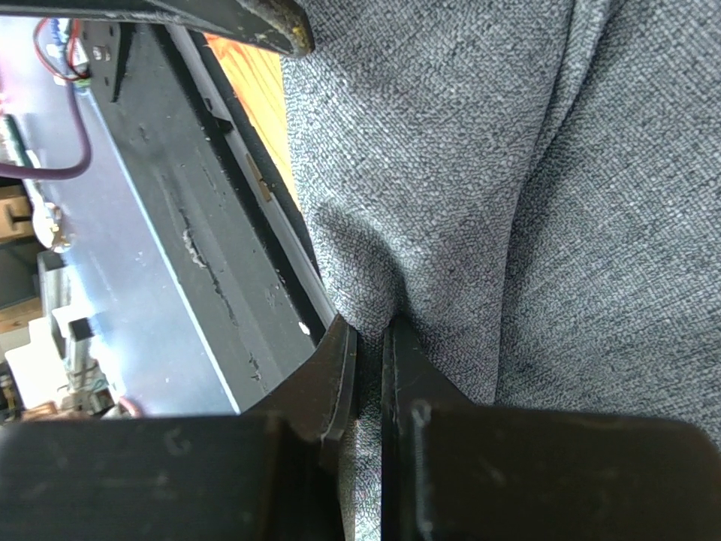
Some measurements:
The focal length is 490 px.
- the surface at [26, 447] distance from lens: 3.4 cm
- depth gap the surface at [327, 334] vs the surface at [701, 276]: 2.3 cm
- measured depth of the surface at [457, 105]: 10.5 cm
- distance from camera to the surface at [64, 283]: 71.1 cm
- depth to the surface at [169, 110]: 27.9 cm
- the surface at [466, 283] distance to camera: 12.5 cm
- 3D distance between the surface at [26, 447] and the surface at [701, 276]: 11.7 cm
